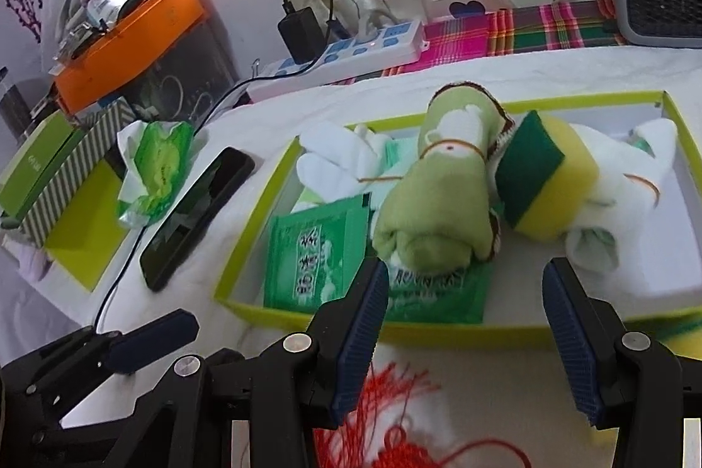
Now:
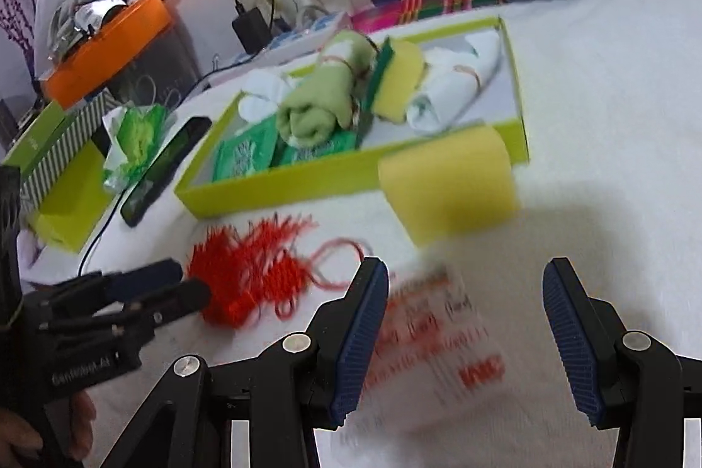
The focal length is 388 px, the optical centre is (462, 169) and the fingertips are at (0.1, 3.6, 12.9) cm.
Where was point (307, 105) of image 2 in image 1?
[429, 231]
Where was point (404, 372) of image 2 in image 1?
out of view
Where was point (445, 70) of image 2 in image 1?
[616, 177]
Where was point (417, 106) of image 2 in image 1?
[583, 232]
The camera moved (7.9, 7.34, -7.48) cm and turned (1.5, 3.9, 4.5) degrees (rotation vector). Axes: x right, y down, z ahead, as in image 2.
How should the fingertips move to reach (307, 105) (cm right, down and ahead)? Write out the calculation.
Match in image 1: (429, 231)
Lens distortion: small
Without the rotation = (429, 231) rotated by (-1.5, -3.9, -4.5) degrees = (407, 245)
Parallax in y = 245 - 105 = 140 px
Pixels from centre = 245 - 169 = 76 px
Depth = (focal length * move down - pixels from centre * move ahead) / parallax = (388 * 7.34 - 76 * (-7.48)) / 140 = (2847.92 - (-568.48)) / 140 = 3416.4 / 140 = 24.4 cm
Right of the camera: about -10.4 cm
Down from the camera: about -4.3 cm
Offset = (right, down, depth) - fingertips = (-10.4, -4.3, 24.4) - (0.1, 3.6, 12.9) = (-10.5, -7.9, 11.5) cm
Between the fingers? no
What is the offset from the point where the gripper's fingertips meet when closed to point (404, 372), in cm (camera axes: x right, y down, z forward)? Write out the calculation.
Match in image 1: out of view, so can't triangulate
Depth: about 13.9 cm
Right of the camera: about -2.3 cm
Down from the camera: about 8.2 cm
Offset = (right, down, depth) - fingertips = (-2.3, 8.2, 13.9) - (0.1, 3.6, 12.9) = (-2.4, 4.6, 1.0) cm
Between the fingers? no
